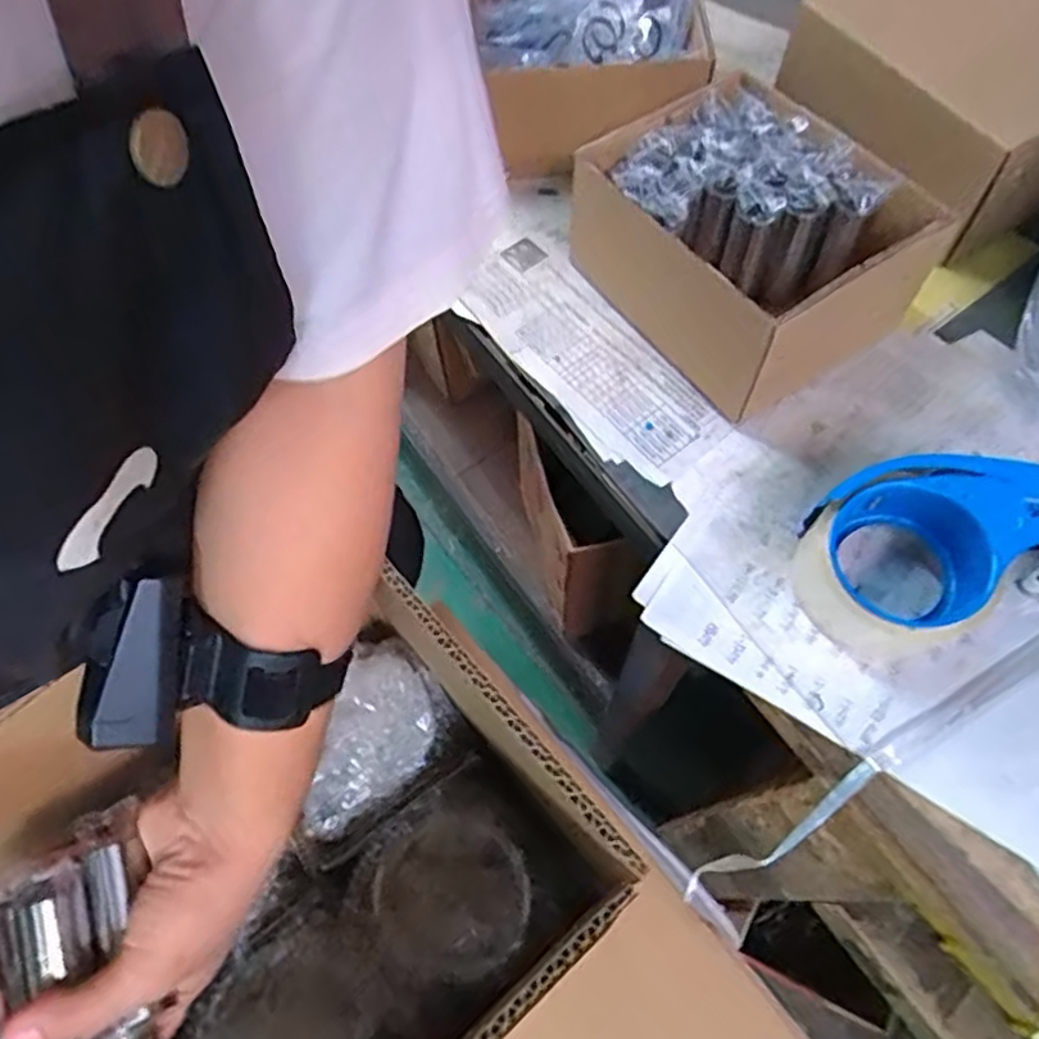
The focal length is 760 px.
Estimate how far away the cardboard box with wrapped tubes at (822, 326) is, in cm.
50.2
